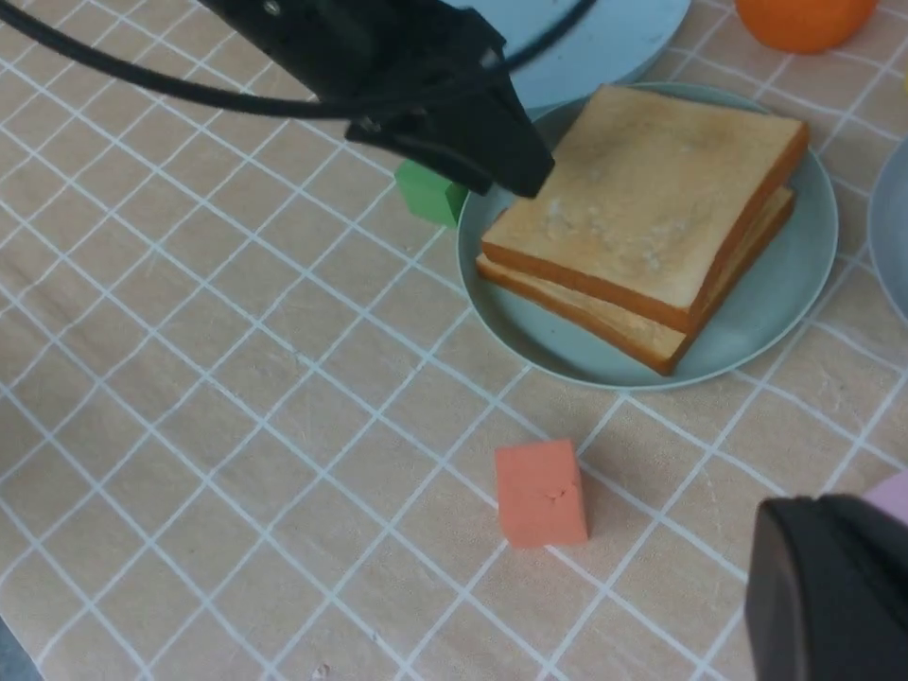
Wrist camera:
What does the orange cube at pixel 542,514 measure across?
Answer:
0.035m
